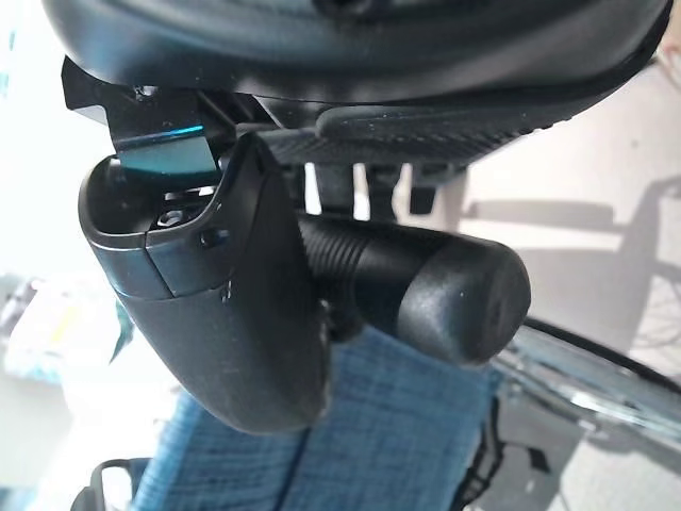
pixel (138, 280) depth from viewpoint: 62 mm.
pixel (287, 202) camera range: 77 mm.
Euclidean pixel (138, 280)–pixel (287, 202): 35 mm.
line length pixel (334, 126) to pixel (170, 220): 37 mm.
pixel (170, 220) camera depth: 61 mm.
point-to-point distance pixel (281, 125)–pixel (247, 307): 39 mm.
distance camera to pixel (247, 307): 69 mm.
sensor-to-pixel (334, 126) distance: 64 mm.
